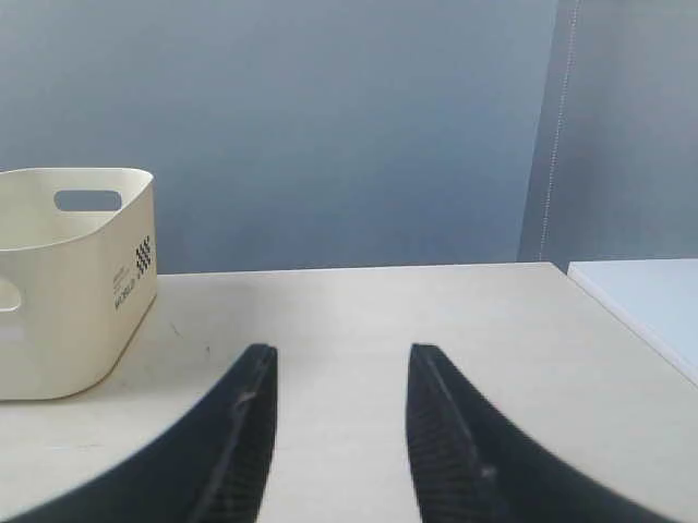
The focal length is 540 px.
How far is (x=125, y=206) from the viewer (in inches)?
19.68

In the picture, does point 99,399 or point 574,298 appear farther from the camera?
point 574,298

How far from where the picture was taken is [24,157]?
2.980 ft

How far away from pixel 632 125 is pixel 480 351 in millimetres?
636

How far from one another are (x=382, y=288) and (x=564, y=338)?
0.693ft

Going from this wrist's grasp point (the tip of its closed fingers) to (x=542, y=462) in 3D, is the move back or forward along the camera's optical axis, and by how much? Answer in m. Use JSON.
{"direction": "back", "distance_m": 0.046}

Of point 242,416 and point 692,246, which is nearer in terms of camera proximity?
point 242,416

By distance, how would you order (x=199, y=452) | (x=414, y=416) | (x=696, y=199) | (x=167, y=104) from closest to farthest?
(x=199, y=452), (x=414, y=416), (x=167, y=104), (x=696, y=199)

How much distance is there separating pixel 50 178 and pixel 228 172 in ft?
1.197

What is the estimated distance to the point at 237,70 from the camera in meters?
0.887

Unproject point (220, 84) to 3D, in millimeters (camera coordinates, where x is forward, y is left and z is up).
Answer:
(893, 209, 255)

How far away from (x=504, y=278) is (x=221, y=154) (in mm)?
526

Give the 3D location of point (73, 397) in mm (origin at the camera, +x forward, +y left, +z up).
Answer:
(461, 233, -135)

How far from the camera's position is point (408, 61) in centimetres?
90.5

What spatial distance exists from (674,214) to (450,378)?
110.9 centimetres

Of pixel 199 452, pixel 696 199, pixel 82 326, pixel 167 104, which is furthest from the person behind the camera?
pixel 696 199

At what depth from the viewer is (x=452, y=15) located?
2.902ft

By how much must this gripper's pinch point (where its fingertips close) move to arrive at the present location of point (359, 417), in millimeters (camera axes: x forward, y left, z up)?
(320, -10, -115)

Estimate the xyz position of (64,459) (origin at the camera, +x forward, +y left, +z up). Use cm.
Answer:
(39.6, 20.6, -16.1)

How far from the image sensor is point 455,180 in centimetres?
98.9

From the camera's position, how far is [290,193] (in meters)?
0.975

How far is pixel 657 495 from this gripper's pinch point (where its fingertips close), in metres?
0.355

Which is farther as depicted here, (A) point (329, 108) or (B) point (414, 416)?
(A) point (329, 108)

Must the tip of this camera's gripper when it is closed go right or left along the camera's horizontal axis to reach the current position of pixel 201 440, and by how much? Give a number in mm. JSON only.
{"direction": "left", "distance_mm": 20}

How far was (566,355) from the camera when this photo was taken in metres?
0.526

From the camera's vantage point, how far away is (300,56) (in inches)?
34.97

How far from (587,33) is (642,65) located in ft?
0.393
